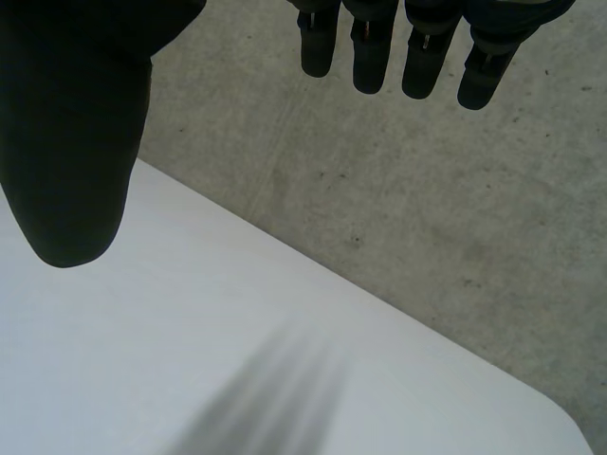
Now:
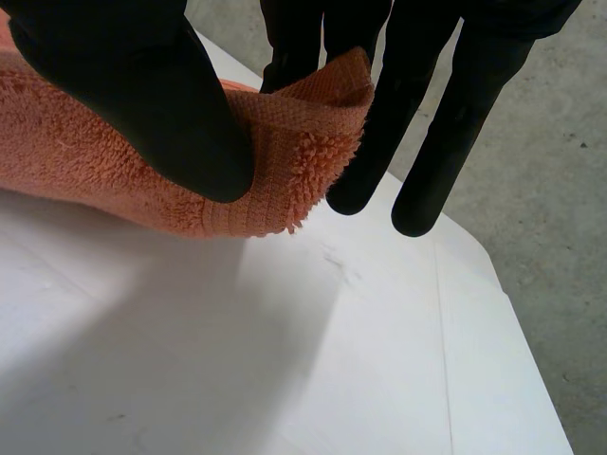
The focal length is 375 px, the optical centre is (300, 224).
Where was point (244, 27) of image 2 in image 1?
[298, 221]
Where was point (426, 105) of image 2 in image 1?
[477, 277]
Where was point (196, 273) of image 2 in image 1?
out of view
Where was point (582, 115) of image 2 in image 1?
out of view
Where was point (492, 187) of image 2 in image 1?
[562, 349]
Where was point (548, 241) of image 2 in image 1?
out of view
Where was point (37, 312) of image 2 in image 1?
out of view
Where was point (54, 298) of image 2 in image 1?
out of view
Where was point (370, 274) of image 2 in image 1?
out of view
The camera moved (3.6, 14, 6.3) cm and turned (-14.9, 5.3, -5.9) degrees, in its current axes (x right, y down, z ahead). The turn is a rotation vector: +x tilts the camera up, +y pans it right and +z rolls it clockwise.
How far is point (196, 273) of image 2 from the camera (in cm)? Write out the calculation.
In image 1: out of view, so can't triangulate
Depth ≈ 21.2 cm
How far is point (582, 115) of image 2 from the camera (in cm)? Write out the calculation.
In image 1: out of view, so can't triangulate
Depth ≈ 54.6 cm
